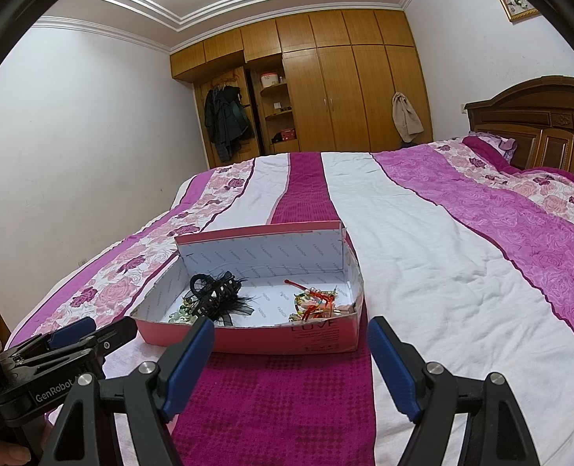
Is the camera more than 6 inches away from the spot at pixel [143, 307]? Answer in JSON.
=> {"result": true}
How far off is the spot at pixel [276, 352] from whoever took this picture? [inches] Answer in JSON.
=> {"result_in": 8.8}
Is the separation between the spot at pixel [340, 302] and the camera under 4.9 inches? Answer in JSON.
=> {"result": false}
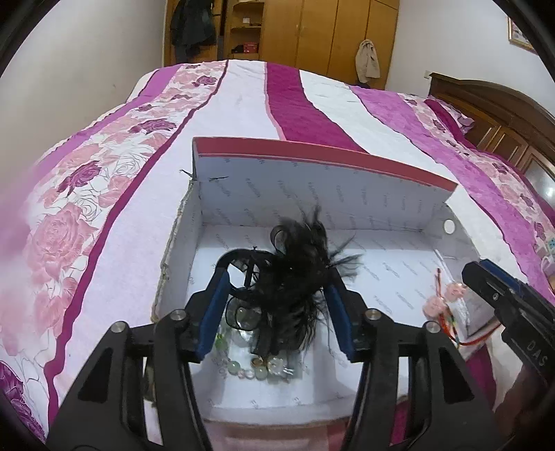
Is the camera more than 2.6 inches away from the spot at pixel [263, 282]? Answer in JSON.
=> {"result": true}
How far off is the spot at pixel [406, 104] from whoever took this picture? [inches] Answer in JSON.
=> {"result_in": 38.0}
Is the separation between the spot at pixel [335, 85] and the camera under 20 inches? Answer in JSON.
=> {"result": false}
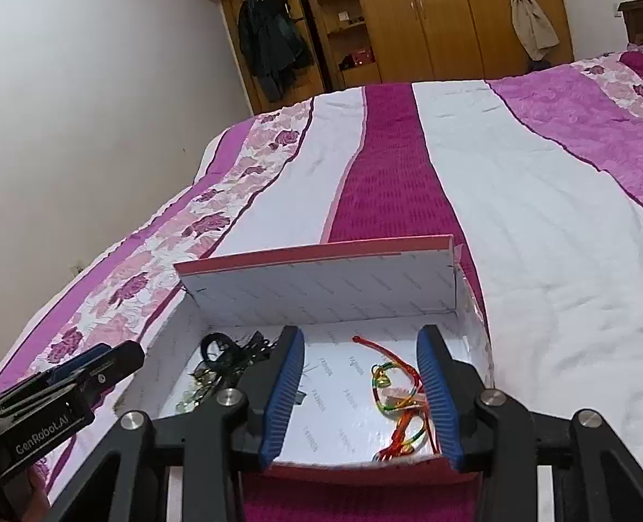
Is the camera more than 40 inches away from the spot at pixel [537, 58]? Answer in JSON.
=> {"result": true}
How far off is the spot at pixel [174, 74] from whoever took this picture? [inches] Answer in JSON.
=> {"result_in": 83.3}
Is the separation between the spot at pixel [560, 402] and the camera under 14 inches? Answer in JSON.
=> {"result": true}
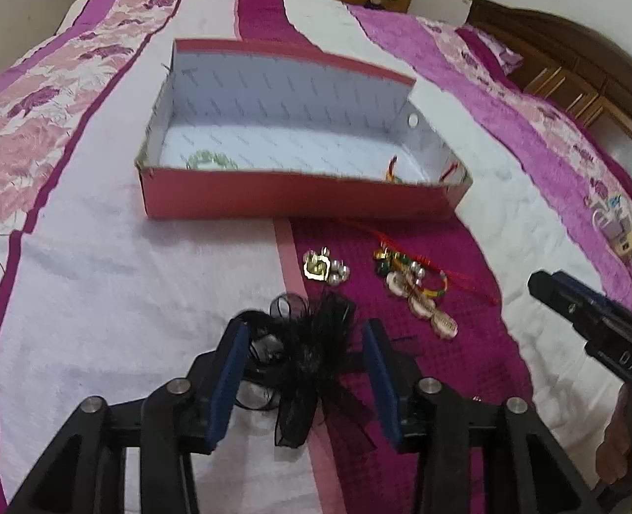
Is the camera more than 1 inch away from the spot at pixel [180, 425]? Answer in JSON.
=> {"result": true}
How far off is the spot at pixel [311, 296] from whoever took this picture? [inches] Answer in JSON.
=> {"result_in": 7.4}
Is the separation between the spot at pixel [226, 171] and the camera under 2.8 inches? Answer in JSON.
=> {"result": false}
